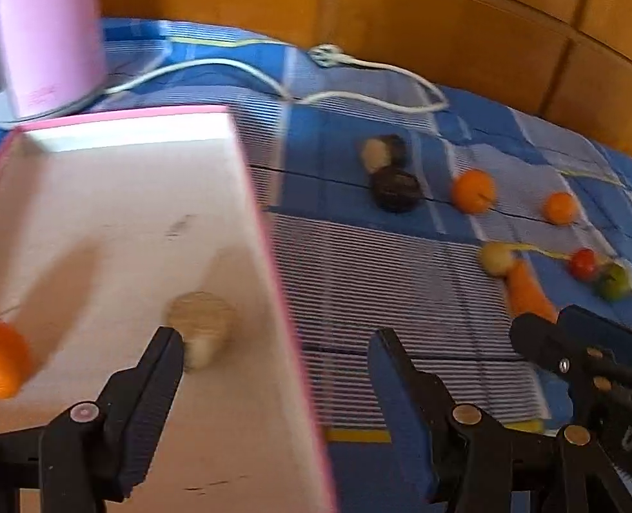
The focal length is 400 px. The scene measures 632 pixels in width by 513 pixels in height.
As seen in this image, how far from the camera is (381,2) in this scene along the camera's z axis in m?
0.441

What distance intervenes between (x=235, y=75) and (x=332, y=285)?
301 mm

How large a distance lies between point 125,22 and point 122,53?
43 millimetres

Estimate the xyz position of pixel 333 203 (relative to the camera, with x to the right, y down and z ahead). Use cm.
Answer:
(1.3, -3.9, 29.5)

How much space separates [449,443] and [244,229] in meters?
0.195

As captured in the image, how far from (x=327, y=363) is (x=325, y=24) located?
17.68 inches

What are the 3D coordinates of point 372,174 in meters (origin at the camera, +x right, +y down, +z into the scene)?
(0.045, -0.064, 0.306)

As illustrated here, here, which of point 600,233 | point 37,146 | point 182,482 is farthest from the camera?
point 600,233

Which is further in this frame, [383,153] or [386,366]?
[383,153]

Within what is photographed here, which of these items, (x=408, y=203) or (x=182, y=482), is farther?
(x=408, y=203)

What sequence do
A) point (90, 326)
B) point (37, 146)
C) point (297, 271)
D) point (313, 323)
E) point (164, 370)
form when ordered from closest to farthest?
point (164, 370)
point (90, 326)
point (313, 323)
point (297, 271)
point (37, 146)

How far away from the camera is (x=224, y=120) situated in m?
0.294

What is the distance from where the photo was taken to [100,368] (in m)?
0.166

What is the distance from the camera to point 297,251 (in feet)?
0.829

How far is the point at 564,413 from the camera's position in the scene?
199 millimetres

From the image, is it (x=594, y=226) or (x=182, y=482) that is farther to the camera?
(x=594, y=226)

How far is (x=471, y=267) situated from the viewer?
279mm

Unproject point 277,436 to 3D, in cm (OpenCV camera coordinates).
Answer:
(-1.5, 8.1, 16.4)

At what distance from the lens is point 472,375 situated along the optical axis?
0.211 m

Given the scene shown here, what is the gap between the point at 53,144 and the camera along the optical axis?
266 mm

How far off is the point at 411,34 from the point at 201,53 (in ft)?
0.942

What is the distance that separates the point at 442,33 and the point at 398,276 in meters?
0.408

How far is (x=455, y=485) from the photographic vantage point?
6.7cm
